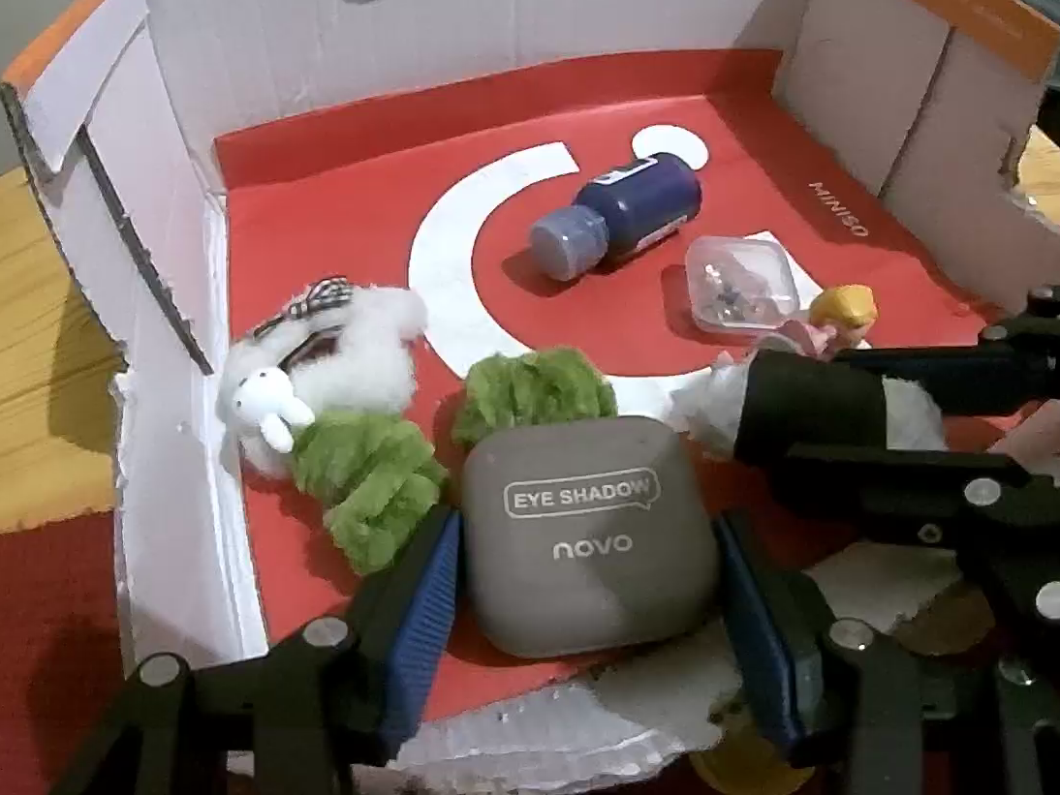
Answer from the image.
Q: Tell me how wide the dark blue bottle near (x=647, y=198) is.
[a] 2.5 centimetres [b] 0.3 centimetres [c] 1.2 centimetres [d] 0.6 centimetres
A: a
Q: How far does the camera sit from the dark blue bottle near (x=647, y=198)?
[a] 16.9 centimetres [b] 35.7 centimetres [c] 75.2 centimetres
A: a
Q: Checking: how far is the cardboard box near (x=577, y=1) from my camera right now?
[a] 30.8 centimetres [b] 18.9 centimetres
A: b
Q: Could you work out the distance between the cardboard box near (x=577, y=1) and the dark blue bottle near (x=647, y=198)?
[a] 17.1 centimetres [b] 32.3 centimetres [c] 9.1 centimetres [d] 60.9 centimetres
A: c
